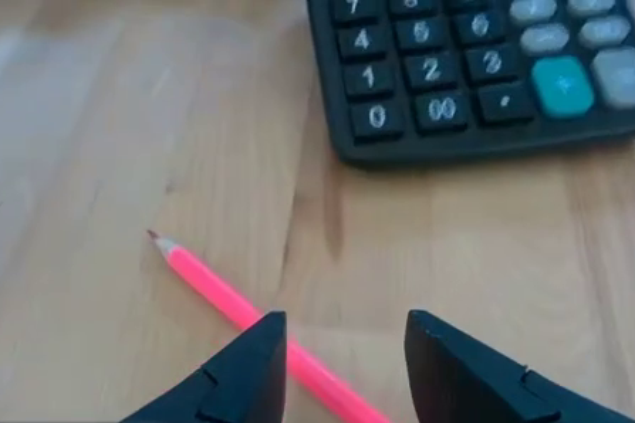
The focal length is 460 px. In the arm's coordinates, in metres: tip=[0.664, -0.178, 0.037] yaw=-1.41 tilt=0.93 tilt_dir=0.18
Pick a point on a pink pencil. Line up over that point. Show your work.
Pink pencil: pixel (324, 386)
Where the gripper would land: (340, 373)
Error right in the image ≈ -0.005 m
Error up in the image ≈ -0.004 m
Image right, in the arm's axes = (cos(yaw), sin(yaw)) = (cos(-1.41), sin(-1.41)) = (0.160, -0.987)
Image up, in the arm's axes = (-sin(yaw), cos(yaw)) = (0.987, 0.160)
Move = error right * image right + error up * image up = -0.005 * (0.160, -0.987) + (-0.004) * (0.987, 0.160) = (-0.005, 0.004) m
New position = tip + move = (0.664, -0.178) + (-0.005, 0.004) = (0.659, -0.174) m
Length of the move = sqrt((-0.005)^2 + 0.004^2) = 0.006 m
Lined up before moving (within 0.02 m)? 0.006 < 0.02, so yes
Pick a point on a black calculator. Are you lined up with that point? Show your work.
Black calculator: pixel (485, 64)
Where the gripper would land: (340, 373)
Error right in the image ≈ 0.055 m
Error up in the image ≈ 0.101 m
Image right, in the arm's axes = (cos(yaw), sin(yaw)) = (cos(-1.41), sin(-1.41)) = (0.160, -0.987)
Image up, in the arm's axes = (-sin(yaw), cos(yaw)) = (0.987, 0.160)
Move = error right * image right + error up * image up = 0.055 * (0.160, -0.987) + 0.101 * (0.987, 0.160) = (0.108, -0.038) m
New position = tip + move = (0.664, -0.178) + (0.108, -0.038) = (0.772, -0.216) m
Length of the move = sqrt(0.108^2 + (-0.038)^2) = 0.114 m
Lined up (within 0.02 m)? 0.114 >= 0.02, so no
